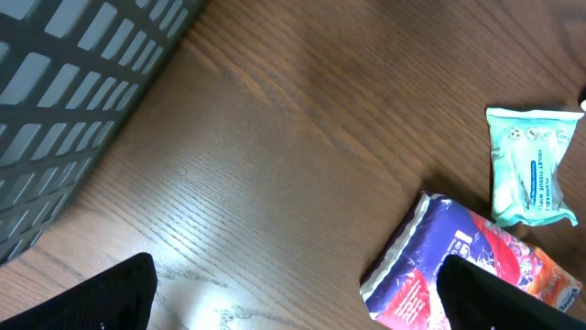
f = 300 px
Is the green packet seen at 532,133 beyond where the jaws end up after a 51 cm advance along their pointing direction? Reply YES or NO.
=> NO
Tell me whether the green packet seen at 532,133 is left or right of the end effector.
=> The green packet seen at 532,133 lies to the gripper's right.
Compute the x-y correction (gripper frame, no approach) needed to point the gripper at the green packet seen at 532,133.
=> The in-plane displacement from the gripper axis to the green packet seen at 532,133 amounts to 24.5 cm right and 3.1 cm down.
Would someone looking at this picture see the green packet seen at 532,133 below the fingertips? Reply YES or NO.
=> NO.
